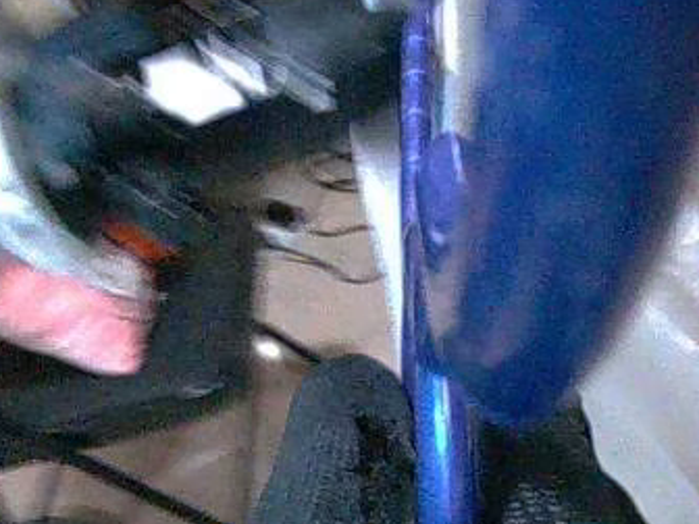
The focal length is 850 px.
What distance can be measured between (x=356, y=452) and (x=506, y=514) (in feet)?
0.049

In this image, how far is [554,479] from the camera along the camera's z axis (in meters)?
0.068

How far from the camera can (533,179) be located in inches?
2.52

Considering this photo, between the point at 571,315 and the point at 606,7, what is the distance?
23mm

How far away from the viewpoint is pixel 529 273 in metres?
0.065

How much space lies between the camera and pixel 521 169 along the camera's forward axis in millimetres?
64

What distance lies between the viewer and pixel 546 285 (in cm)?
6.4

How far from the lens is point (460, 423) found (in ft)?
0.228

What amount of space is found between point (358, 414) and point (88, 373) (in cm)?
91.2

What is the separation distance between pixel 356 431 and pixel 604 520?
2.3 centimetres

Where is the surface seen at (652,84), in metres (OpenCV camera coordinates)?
(0.023, -0.013, 0.063)

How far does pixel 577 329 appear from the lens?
2.53 inches

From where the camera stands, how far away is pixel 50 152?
199 mm

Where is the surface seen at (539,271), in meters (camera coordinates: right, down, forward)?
(0.015, 0.001, 0.064)

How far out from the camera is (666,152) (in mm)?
66

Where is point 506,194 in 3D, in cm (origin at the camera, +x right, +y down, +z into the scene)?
(1.2, -0.5, 6.5)
